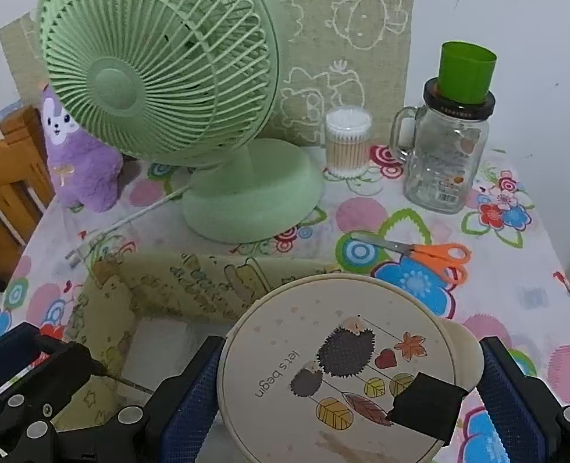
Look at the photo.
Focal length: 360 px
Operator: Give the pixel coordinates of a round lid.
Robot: column 333, row 390
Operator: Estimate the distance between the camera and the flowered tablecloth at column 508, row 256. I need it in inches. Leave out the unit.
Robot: 13.0
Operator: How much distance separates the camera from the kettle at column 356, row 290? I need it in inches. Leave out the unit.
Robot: kettle not visible
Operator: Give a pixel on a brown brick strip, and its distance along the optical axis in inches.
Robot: brown brick strip not found
